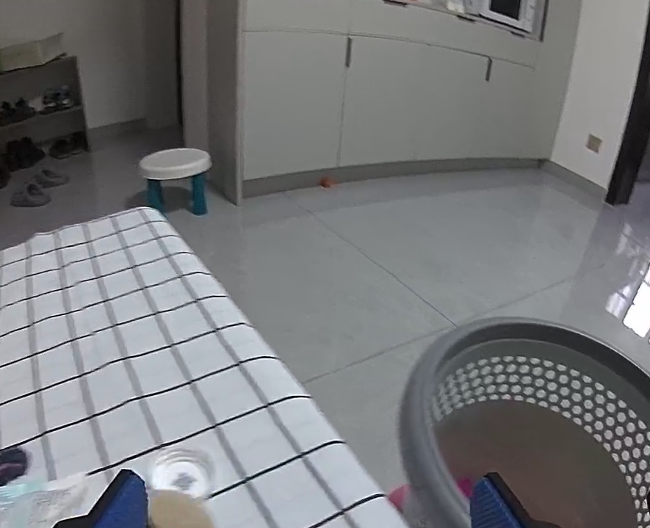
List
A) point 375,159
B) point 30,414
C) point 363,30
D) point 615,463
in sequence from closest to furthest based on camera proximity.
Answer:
point 30,414 → point 615,463 → point 363,30 → point 375,159

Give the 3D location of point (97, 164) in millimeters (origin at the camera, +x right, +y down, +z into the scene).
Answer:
(-1179, -576, 2138)

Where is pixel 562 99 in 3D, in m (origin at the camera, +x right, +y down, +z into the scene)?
(1.454, -1.089, 2.406)

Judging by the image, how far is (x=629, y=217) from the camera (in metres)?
2.209

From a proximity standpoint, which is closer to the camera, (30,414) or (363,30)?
(30,414)

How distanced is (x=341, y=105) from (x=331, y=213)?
44.3 cm

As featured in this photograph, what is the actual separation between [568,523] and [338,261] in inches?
41.95

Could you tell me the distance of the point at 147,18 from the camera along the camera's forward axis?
240.1 centimetres

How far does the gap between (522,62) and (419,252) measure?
1.436 m

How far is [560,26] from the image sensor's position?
2073 mm

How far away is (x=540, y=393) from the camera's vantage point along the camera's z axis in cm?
39.4

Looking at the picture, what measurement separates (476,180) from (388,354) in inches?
58.21

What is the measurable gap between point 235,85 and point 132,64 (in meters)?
1.541

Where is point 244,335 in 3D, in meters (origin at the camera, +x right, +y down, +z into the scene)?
(-0.065, 0.057, 0.359)

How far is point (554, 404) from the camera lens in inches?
15.38

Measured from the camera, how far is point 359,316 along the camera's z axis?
1.137 m

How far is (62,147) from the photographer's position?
231.6 cm

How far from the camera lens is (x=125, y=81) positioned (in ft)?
8.299

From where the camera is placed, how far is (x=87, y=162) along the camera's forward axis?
2169mm

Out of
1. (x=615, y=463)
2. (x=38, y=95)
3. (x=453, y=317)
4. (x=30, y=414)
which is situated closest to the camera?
(x=30, y=414)

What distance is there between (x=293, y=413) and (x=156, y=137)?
2.623 meters

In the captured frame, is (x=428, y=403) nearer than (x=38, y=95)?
Yes

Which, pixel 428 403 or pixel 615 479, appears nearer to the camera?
pixel 428 403
